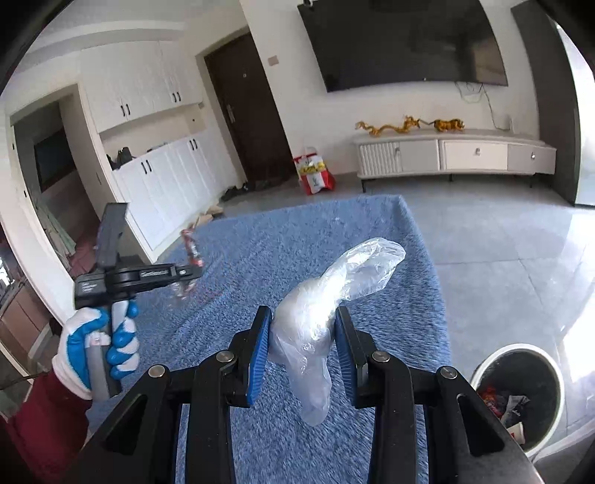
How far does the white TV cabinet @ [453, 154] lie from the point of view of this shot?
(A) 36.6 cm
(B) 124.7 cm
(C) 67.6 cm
(B)
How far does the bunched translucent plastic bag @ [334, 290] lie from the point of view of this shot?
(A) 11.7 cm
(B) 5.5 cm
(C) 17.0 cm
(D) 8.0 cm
(A)
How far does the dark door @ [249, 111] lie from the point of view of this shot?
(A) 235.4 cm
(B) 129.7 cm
(A)
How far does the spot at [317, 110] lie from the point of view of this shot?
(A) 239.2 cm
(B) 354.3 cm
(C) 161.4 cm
(C)
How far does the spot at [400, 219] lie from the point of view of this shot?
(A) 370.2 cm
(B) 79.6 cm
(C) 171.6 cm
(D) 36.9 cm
(D)
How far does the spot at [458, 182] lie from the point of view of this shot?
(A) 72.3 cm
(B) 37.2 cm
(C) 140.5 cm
(C)
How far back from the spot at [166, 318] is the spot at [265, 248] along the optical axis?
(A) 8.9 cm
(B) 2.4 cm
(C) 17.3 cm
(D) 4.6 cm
(A)
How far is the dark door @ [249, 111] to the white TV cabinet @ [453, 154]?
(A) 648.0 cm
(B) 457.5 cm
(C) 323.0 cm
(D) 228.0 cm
(D)
